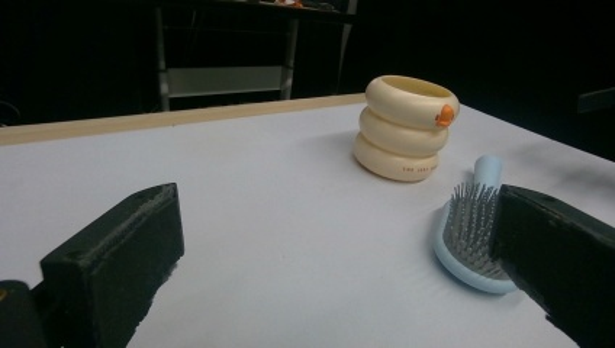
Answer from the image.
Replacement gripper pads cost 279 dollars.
Q1. Quick check: the cream holder located at (405, 129) wider than 20 cm?
A1. no

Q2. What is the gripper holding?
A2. Nothing; its jaws are open.

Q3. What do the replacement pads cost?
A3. 279 dollars

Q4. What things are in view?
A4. A ringed cream container, a light blue hairbrush, a pale table, dark gripper jaws and some dark furniture behind.

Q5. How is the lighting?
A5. The tabletop is softly lit, while the background is very dark.

